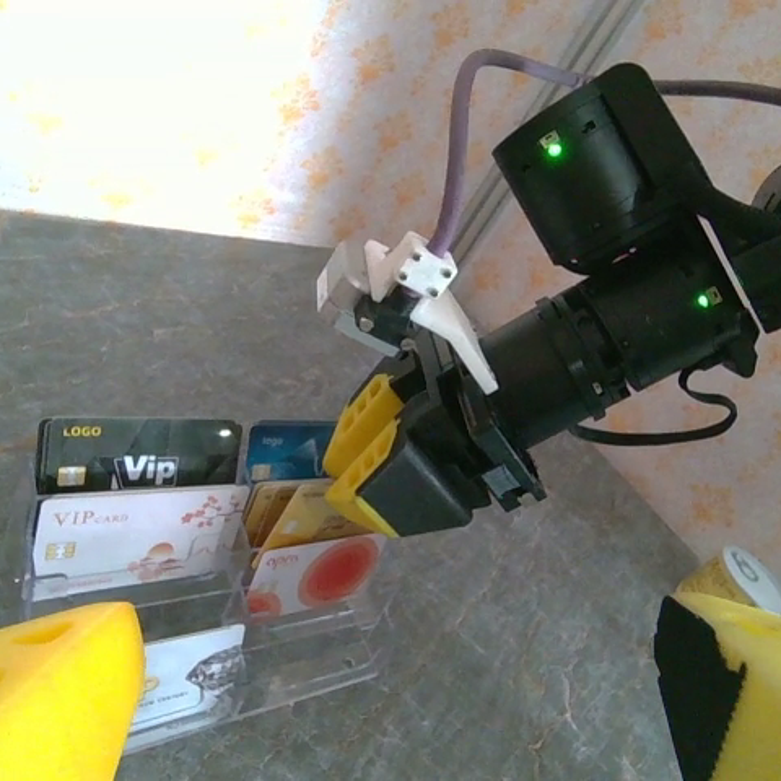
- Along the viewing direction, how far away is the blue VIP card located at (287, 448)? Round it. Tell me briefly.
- The depth of the blue VIP card located at (287, 448) is 35 centimetres.
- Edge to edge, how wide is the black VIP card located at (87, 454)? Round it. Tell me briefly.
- In reality, the black VIP card located at (87, 454) is 3 centimetres wide.
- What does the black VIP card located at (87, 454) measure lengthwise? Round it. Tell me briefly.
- The length of the black VIP card located at (87, 454) is about 9 centimetres.
